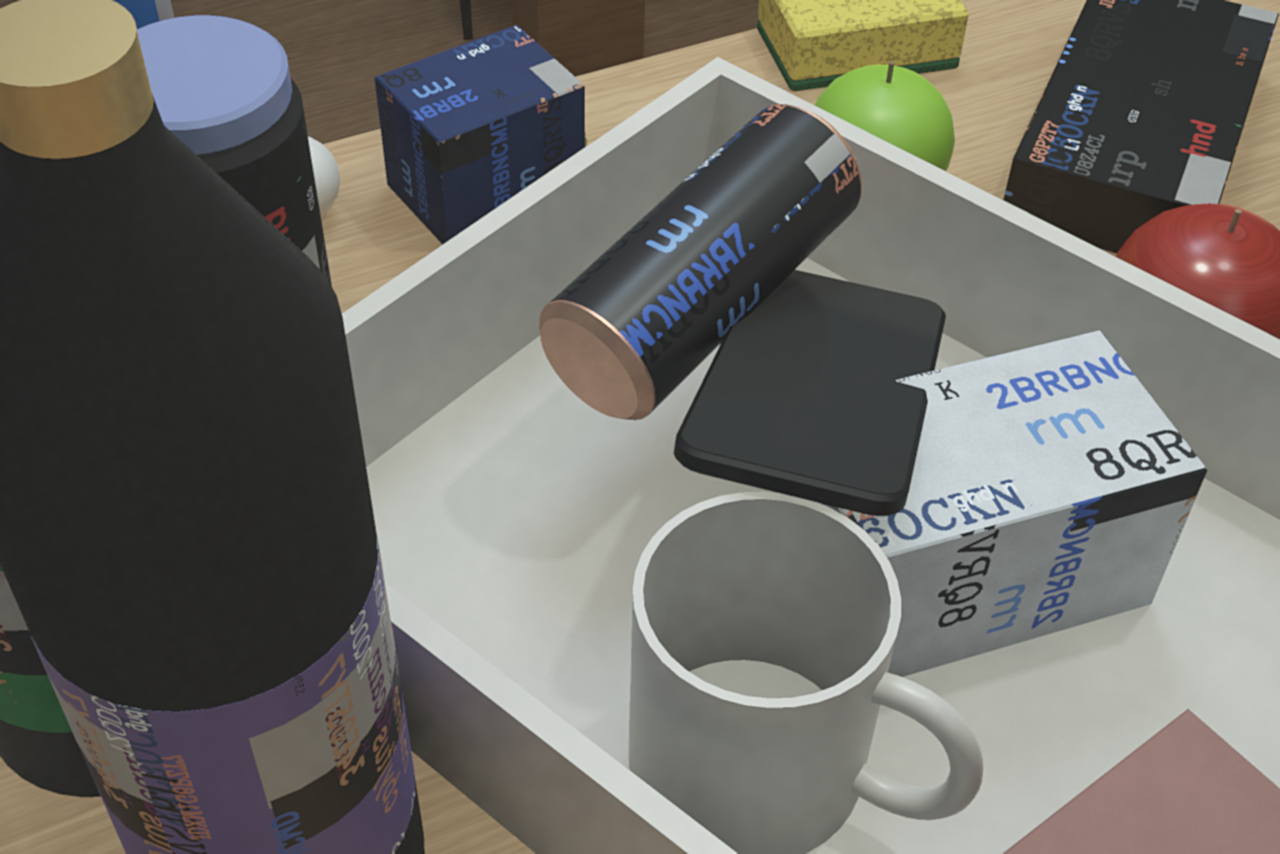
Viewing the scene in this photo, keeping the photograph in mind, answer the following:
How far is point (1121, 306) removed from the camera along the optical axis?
0.621 m

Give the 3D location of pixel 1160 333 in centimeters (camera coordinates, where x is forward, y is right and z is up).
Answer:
(61.6, 19.7, 3.5)

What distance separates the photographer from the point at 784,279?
60.8cm

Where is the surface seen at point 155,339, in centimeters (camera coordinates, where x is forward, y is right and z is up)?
(31.8, -9.5, 1.7)

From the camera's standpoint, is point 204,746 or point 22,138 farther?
point 204,746

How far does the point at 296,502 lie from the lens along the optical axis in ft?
1.159

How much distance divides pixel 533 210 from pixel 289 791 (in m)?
0.286

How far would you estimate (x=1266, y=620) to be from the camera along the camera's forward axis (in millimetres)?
595

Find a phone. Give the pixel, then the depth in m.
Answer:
[818, 395], 0.551 m

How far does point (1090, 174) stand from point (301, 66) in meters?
1.858

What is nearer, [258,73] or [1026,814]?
[1026,814]

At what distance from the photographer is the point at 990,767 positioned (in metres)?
0.551

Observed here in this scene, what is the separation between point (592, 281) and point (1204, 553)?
0.255 metres

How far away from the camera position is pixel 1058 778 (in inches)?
21.61

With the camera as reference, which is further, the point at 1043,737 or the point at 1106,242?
the point at 1106,242

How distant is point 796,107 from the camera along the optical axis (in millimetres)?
613

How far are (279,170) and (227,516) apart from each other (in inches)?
11.52

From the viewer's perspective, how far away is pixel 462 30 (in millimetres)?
2459
